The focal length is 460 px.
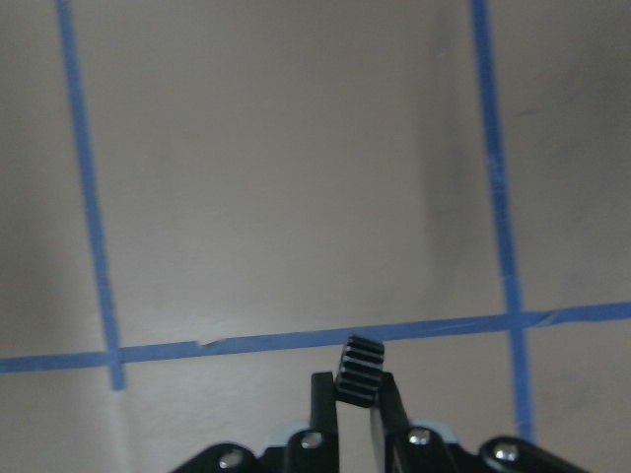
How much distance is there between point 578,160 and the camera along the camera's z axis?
26.2 centimetres

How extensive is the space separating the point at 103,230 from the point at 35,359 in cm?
9.6

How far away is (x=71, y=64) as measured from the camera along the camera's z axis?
0.909 ft

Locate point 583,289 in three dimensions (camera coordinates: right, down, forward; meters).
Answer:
(0.155, 0.031, 0.267)

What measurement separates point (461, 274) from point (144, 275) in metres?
0.19

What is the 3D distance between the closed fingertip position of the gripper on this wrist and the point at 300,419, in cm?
13.7

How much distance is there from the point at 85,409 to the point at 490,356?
0.26 m

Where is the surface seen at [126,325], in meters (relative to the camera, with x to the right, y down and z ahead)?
(-0.119, 0.056, 0.286)

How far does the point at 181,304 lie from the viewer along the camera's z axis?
0.28 m

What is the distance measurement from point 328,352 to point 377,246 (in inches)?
2.79

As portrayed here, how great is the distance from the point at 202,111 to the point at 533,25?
19.7 cm

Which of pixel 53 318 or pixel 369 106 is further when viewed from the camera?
pixel 53 318

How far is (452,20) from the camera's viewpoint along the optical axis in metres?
0.26

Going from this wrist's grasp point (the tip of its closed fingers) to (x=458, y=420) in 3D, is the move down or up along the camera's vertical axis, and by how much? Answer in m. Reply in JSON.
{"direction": "down", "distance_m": 0.054}

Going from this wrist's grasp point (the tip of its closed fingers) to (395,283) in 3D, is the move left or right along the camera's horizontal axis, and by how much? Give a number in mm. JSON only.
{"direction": "right", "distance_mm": 35}

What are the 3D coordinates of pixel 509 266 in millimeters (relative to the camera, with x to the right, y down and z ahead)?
(112, 18, 269)

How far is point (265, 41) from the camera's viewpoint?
269 millimetres

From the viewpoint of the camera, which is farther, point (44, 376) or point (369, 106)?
point (44, 376)

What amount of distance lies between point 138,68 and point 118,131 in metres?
0.04

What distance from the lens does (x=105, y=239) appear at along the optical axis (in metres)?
0.28

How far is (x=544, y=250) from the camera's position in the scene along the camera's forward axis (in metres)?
0.27

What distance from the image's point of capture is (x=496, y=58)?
26.1 centimetres

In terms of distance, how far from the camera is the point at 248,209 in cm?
27.6

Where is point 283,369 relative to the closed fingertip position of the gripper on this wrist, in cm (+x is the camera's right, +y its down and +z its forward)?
(-3.3, 2.4, 12.2)
